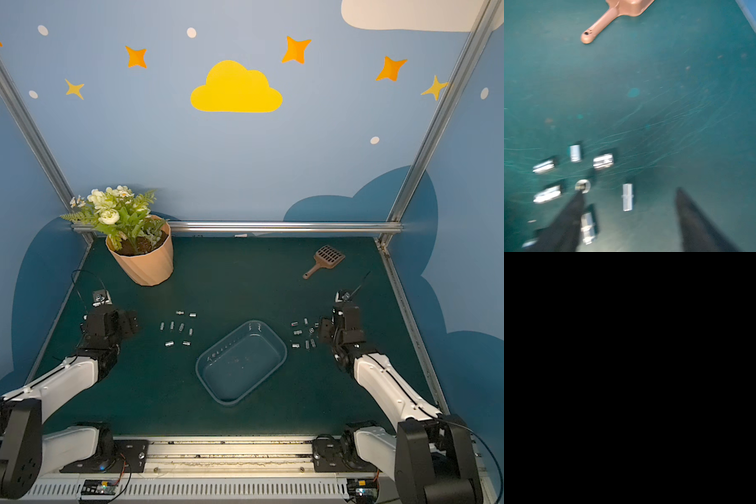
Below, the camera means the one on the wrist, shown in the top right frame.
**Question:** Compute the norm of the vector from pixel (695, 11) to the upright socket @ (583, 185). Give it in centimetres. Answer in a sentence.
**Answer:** The vector from pixel (695, 11) to the upright socket @ (583, 185) has a length of 37 centimeters.

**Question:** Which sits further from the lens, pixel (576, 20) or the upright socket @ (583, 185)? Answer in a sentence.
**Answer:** Comparing how far the upright socket @ (583, 185) and pixel (576, 20) are from the camera, the farther is pixel (576, 20).

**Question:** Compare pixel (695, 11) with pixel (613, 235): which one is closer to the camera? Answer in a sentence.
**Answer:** From the camera's viewpoint, the closer of pixel (695, 11) and pixel (613, 235) is pixel (613, 235).

